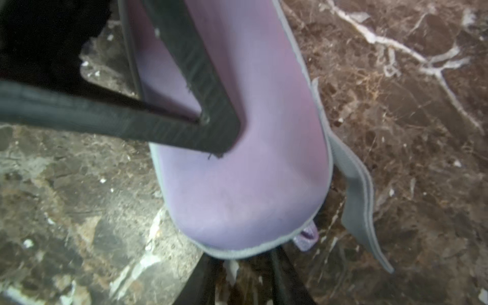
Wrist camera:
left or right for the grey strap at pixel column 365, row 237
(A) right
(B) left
(A) right
